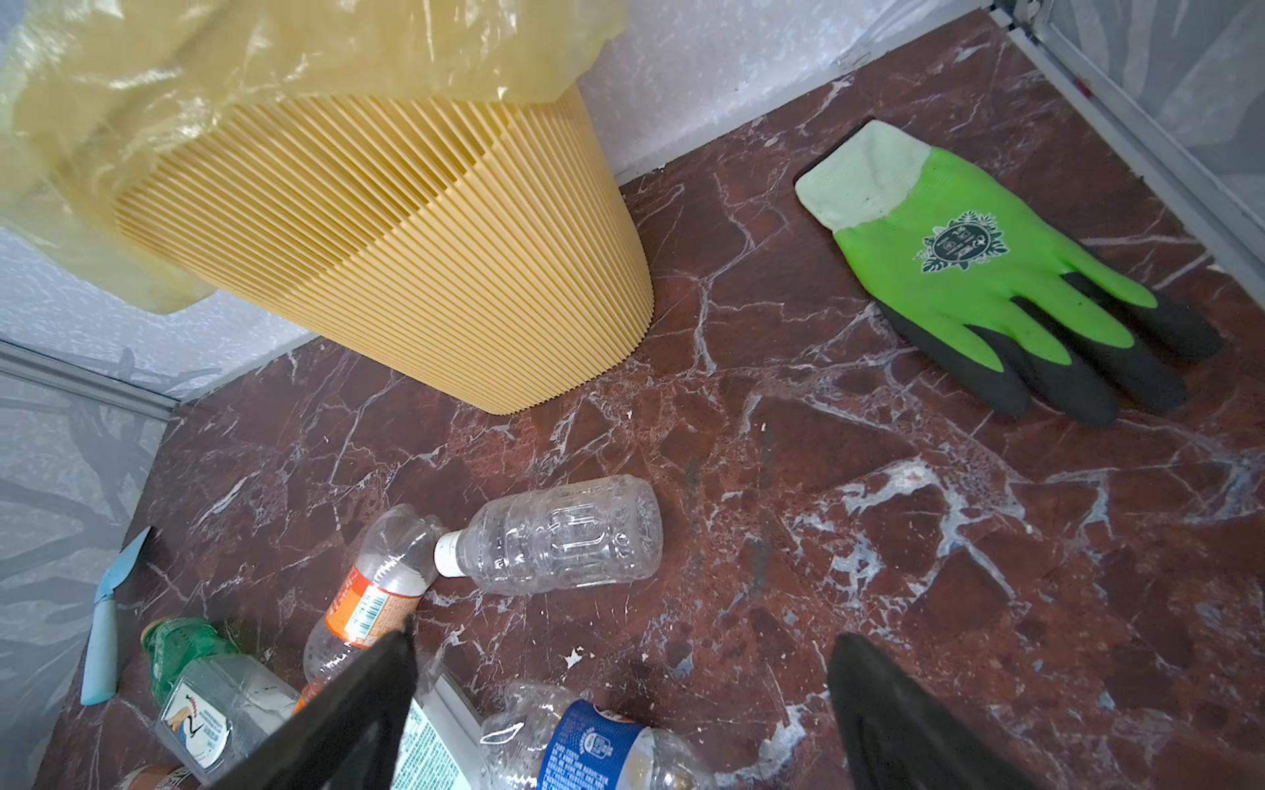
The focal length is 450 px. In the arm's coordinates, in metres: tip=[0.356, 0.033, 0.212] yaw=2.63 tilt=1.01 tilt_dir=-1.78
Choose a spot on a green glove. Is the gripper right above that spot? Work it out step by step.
Green glove: pixel (972, 266)
Spot straight below the gripper: (760, 644)
Offset right in the picture ≈ 0.156 m
Offset up in the picture ≈ 0.188 m
Picture right, in the arm's axes = (cos(yaw), sin(yaw)) = (cos(2.63), sin(2.63)) = (-0.872, 0.490)
Picture up, in the arm's axes = (-sin(yaw), cos(yaw)) = (-0.490, -0.872)
Move = offset right · picture right + offset up · picture up = 0.156 · (-0.872, 0.490) + 0.188 · (-0.490, -0.872) = (-0.228, -0.087) m
Target = tip + move = (0.356, 0.033) + (-0.228, -0.087) = (0.128, -0.054) m
Distance to move = √((-0.228)² + (-0.087)²) = 0.244 m
Lined up (within 0.02 m)? 0.244 ≥ 0.02, so no
